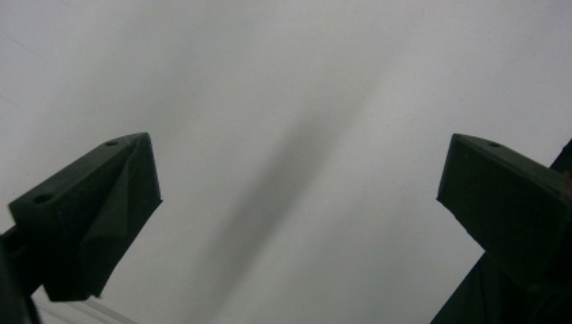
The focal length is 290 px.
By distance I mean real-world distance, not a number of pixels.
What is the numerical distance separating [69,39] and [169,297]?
0.510ft

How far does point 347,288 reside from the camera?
0.598ft

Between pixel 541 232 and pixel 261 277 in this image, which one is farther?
pixel 261 277

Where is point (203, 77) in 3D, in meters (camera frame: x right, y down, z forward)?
(-0.046, -0.047, 0.161)

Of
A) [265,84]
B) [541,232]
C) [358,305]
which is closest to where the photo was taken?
[541,232]

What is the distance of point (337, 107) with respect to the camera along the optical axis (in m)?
0.168

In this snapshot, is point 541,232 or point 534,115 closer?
point 541,232

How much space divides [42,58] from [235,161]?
116 mm

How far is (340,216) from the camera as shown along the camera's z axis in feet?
0.578

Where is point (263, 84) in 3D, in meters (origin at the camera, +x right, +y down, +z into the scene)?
(-0.013, -0.043, 0.164)

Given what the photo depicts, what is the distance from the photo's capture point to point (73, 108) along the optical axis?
0.523ft

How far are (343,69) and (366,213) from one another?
86 millimetres

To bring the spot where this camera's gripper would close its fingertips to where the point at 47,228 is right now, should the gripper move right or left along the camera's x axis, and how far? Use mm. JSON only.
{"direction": "left", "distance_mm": 49}

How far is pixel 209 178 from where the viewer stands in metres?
0.169

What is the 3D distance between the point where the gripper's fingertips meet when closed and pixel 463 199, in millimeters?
54

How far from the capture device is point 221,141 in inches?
6.55

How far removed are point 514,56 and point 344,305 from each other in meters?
0.181

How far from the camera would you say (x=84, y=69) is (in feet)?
0.515

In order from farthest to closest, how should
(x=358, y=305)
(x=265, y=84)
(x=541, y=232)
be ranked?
(x=358, y=305), (x=265, y=84), (x=541, y=232)

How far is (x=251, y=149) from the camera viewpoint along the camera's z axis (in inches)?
6.62

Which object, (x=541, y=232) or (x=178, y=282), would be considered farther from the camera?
(x=178, y=282)

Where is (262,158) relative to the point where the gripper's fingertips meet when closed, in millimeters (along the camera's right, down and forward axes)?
(-18, 3, 61)

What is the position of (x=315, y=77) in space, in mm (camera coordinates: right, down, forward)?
(16, -48, 165)

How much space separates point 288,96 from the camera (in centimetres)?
16.5

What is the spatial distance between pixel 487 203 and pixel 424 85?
11.2 centimetres

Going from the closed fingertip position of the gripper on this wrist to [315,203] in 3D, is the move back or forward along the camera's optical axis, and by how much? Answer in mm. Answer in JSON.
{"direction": "forward", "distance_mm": 66}

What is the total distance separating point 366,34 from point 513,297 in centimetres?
19.1
